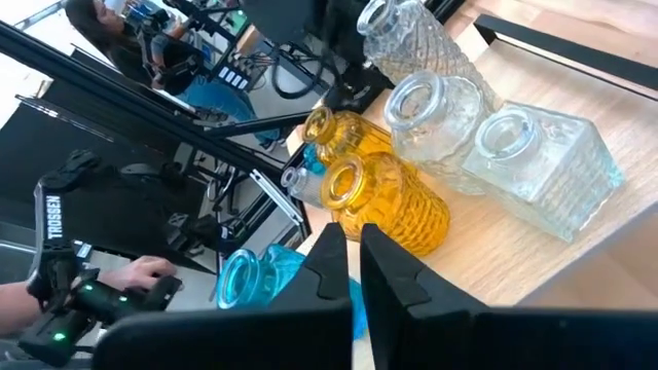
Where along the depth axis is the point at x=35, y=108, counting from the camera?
~91.0 inches
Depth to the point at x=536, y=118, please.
~7.0 inches
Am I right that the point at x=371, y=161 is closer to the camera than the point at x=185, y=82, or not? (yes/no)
yes
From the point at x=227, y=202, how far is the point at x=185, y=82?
~48.2 inches
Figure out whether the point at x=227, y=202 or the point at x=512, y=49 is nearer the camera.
the point at x=512, y=49
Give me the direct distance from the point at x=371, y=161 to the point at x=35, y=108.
~116.8 inches
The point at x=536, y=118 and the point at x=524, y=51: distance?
~6.0 inches
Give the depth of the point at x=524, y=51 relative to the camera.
~11.5 inches
